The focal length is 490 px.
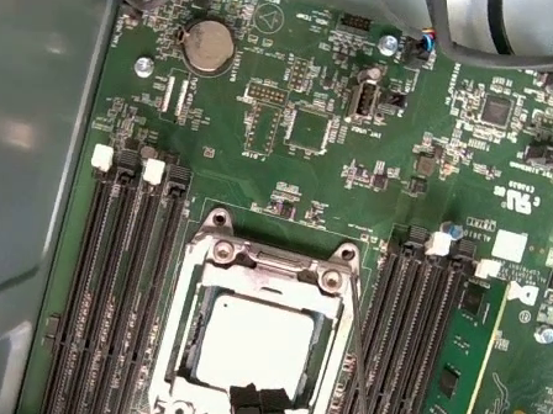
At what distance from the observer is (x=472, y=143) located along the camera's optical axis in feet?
0.700

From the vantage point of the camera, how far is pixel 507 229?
0.711ft

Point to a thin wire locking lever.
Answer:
(359, 348)

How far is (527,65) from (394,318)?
0.115 m

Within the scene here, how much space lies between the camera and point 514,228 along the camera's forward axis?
21.7 centimetres

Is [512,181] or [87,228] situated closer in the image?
[87,228]

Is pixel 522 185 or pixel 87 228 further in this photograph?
pixel 522 185

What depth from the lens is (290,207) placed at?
0.205 m

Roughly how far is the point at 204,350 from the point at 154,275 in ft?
0.121

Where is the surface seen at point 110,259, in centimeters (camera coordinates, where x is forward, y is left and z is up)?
(19.5, 6.8, -2.2)

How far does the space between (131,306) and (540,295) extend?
0.175m

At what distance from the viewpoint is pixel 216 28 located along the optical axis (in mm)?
194

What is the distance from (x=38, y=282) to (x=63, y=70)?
0.280ft

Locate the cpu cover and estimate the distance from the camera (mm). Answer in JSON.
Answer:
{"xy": [267, 265], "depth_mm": 200}

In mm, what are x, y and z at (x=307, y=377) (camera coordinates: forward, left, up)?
(208, -13, -73)

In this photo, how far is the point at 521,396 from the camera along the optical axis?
220 millimetres

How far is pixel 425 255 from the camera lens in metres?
0.205

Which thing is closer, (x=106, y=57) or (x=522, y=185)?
(x=106, y=57)

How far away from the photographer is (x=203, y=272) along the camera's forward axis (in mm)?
198
